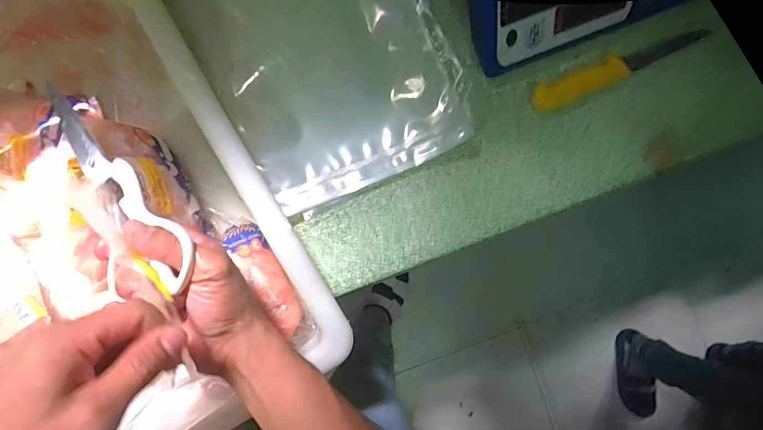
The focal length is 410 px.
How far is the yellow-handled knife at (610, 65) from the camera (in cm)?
52.3
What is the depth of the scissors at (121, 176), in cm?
31.0
